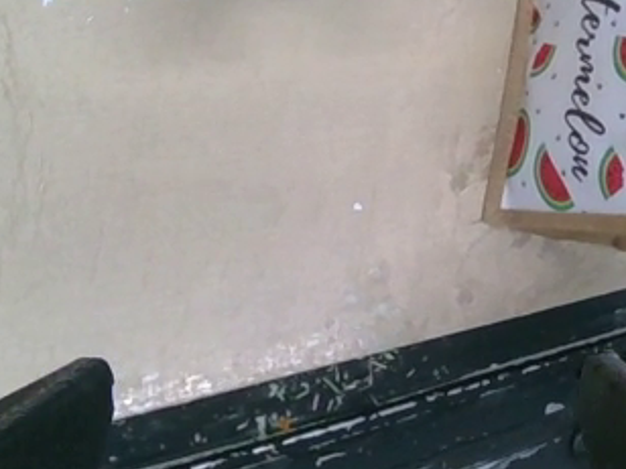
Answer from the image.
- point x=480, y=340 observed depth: 0.555 m
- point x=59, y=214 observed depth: 0.422 m
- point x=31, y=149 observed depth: 0.414 m
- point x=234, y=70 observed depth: 0.457 m
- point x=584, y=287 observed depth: 0.597 m
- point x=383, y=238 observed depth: 0.511 m
